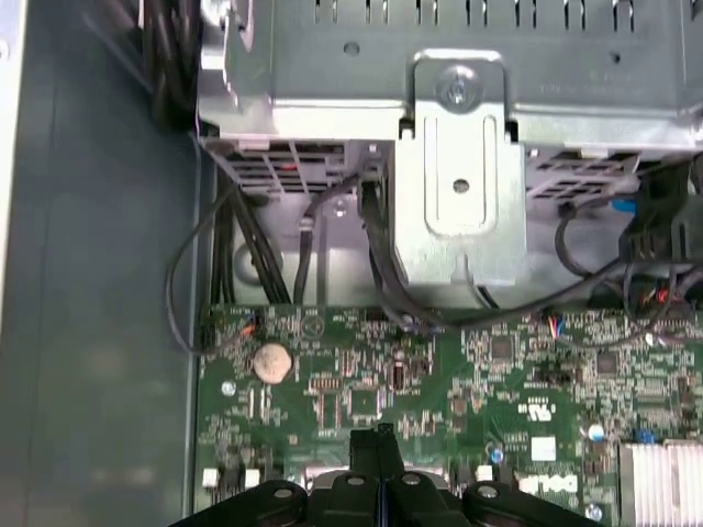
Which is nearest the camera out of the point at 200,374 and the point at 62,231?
Checking the point at 200,374 against the point at 62,231, the one with less depth is the point at 62,231.
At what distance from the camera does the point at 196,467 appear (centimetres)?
The point at 196,467 has a depth from the camera of 22.7 centimeters.
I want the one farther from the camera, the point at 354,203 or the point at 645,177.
Of the point at 354,203 and the point at 645,177, the more distant from the viewpoint is the point at 354,203.
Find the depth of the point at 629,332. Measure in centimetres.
Seen from the camera, the point at 629,332 lies at a depth of 23.8 centimeters.
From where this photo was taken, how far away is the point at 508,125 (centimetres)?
The camera depth at the point at 508,125 is 16.6 centimeters.
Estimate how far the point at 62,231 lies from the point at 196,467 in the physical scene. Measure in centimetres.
The distance separating the point at 196,467 and the point at 62,231 is roughly 15.5 centimeters.
